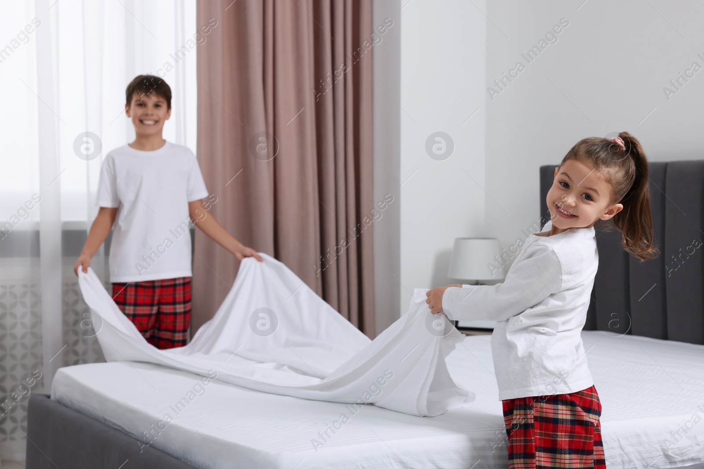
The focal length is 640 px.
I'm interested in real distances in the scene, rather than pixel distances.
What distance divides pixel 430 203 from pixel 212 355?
1570mm

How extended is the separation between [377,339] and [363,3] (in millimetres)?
2325

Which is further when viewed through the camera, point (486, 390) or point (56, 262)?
point (56, 262)

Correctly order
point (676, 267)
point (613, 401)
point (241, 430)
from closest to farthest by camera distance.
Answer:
point (241, 430), point (613, 401), point (676, 267)

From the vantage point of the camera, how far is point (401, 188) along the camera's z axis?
3.33 metres

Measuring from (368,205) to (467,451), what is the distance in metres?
2.20

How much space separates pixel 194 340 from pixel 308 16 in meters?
1.77

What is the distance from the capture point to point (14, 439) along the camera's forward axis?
2711 millimetres

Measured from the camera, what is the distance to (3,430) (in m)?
2.70

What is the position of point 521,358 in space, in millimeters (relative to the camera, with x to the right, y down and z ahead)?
(352, 258, 1331)

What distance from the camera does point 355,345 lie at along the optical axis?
239cm

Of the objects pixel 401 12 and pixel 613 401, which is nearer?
pixel 613 401

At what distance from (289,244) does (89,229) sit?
939 millimetres

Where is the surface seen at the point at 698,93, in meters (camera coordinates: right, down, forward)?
(1.41, -0.57, 2.60)

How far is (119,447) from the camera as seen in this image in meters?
1.62

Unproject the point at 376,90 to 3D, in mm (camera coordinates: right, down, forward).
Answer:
(135, -786, 3484)

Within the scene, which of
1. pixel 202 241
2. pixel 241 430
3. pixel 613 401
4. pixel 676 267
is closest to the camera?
pixel 241 430

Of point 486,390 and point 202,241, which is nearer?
point 486,390

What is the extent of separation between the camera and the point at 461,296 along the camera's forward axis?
1.42m

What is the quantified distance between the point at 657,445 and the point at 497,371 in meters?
0.48

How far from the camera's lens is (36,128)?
274 centimetres

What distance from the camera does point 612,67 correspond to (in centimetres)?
294

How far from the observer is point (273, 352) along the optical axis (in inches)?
89.4
